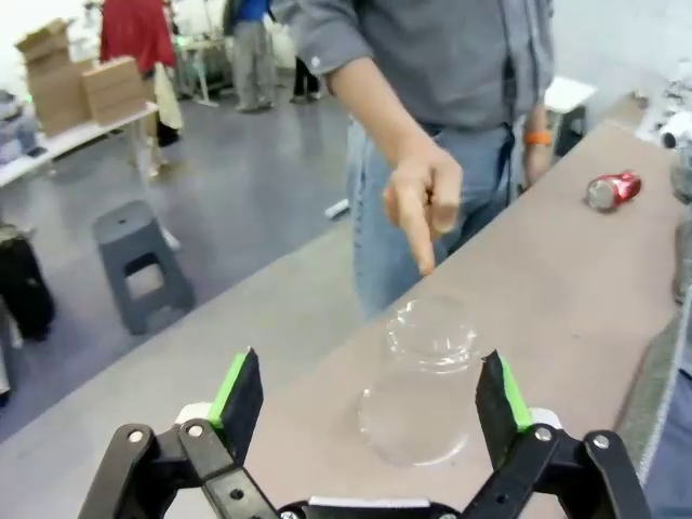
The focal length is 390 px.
Please tell me the depth of the spot at (57, 94) as seen from the camera.
1.32 m.

Depth order question: does the spot at (506, 167) come after the spot at (130, 355) going away from the camera? Write 1 for yes and 0 for no.
0

Which one is less deep in the scene, the spot at (193, 308) or the spot at (245, 257)?
The spot at (193, 308), by the look of it.

The spot at (594, 41) is how far from the camera?
Its depth is about 2.52 m.

I want to know how far the spot at (211, 244) is from the camera.
1.94 m, roughly.

